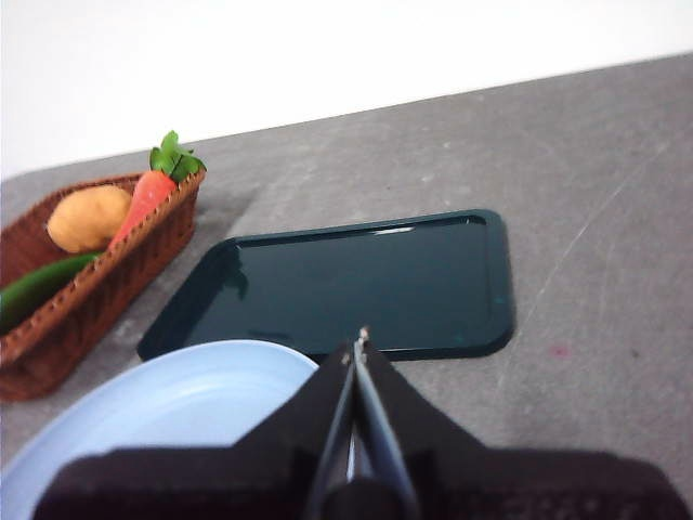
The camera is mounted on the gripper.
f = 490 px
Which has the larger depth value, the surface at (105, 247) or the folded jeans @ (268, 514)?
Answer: no folded jeans in view
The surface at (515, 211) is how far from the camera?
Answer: 40.4 cm
